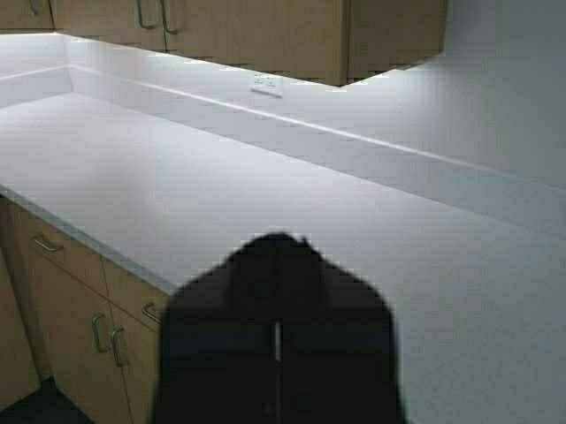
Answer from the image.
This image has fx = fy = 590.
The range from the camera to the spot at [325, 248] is 105.4 cm.
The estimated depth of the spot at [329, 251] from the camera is 104.5 cm.
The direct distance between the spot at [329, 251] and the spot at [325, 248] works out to 1.2 cm.
